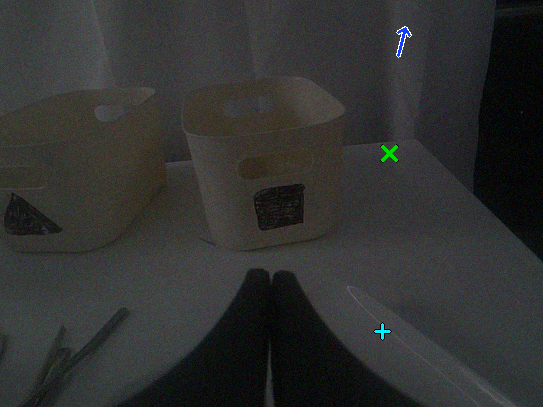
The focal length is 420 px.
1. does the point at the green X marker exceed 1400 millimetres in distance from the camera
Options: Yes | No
No
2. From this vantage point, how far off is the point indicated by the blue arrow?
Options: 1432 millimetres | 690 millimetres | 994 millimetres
690 millimetres
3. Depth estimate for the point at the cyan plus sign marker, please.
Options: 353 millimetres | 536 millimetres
353 millimetres
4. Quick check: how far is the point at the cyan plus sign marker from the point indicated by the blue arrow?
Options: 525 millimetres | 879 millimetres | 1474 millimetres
525 millimetres
